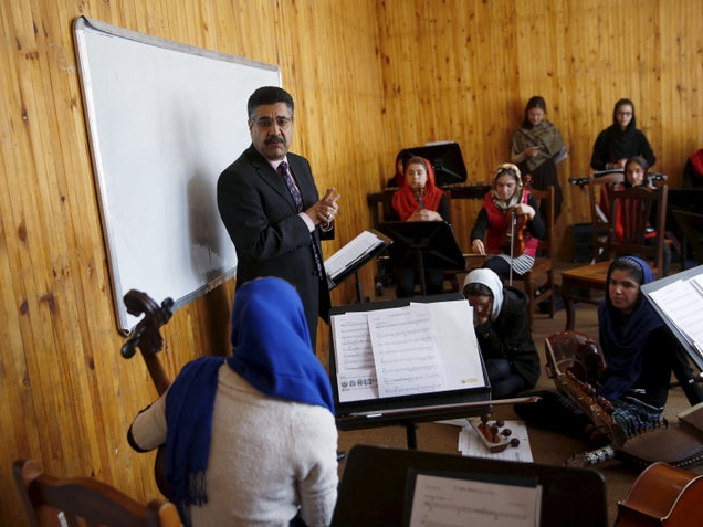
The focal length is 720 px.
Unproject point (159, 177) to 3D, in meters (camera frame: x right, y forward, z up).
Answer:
(-0.71, 2.66, 0.32)

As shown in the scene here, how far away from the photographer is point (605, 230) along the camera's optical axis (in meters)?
6.66

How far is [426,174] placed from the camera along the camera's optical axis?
500 centimetres

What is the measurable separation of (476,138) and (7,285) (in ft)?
19.6

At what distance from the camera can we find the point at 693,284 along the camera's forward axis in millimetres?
2395

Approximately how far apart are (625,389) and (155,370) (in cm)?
215

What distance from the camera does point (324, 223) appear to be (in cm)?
323

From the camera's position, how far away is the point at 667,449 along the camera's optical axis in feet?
9.48

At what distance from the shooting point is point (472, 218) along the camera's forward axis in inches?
291

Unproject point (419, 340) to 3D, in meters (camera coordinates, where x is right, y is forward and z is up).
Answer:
(0.20, 2.13, -0.23)

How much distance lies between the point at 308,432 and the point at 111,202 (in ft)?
3.91

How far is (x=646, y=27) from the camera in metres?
6.79

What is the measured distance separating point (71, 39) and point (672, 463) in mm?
2650

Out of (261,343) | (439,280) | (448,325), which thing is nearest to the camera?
(261,343)

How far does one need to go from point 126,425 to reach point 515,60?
5.83 meters

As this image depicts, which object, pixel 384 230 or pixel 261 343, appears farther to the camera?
pixel 384 230

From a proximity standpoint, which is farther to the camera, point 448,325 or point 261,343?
point 448,325

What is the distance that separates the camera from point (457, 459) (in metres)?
1.24

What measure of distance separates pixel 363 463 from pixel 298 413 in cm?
22

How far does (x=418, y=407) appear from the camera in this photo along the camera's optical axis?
2.01 metres

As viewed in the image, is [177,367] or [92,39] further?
[177,367]

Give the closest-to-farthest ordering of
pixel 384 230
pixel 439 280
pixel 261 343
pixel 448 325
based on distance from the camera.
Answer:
1. pixel 261 343
2. pixel 448 325
3. pixel 384 230
4. pixel 439 280

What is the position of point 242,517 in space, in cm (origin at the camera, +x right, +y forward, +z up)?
(-23, 152, -54)
